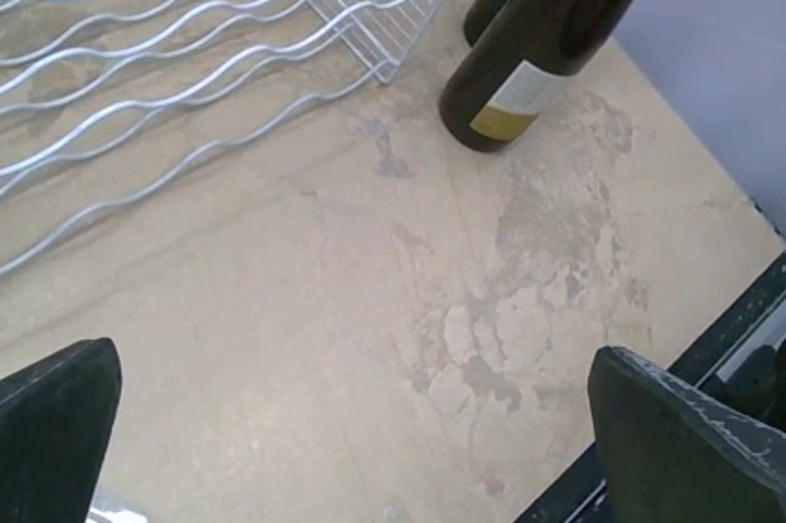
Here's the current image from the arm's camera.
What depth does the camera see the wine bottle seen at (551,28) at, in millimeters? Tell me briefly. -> Approximately 550 mm.
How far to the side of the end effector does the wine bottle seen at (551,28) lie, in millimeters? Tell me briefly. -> Just about 118 mm right.
